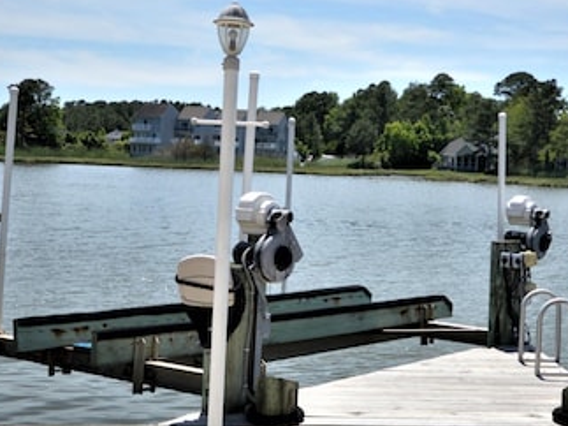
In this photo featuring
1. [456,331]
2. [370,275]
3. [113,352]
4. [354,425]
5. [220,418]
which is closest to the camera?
[220,418]

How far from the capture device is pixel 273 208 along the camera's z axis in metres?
6.87

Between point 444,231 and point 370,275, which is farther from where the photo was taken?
point 444,231

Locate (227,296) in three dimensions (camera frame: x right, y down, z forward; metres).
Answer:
(-0.35, 0.53, 6.14)

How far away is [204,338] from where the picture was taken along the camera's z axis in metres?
7.42

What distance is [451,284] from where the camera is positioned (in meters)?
24.3

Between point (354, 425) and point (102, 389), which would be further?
point (102, 389)

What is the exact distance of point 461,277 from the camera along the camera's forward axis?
85.1ft

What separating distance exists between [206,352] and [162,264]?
65.0 ft

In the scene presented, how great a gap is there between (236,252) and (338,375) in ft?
20.2

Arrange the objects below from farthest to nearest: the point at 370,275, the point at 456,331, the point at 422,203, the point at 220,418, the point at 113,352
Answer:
the point at 422,203 → the point at 370,275 → the point at 456,331 → the point at 113,352 → the point at 220,418

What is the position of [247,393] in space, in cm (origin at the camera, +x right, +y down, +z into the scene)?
(-27, 133, 718)

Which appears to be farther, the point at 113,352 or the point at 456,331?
the point at 456,331

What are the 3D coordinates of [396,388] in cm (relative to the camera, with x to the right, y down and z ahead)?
(98, 153, 836)

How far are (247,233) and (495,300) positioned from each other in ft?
14.2

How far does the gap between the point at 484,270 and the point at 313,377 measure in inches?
649

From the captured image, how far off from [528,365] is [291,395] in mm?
3432

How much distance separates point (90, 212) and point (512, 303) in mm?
38465

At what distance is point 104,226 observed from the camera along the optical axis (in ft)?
127

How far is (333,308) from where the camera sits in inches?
421

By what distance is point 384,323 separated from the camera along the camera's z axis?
1106 centimetres

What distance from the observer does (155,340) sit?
892 cm

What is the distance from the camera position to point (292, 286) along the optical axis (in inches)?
931
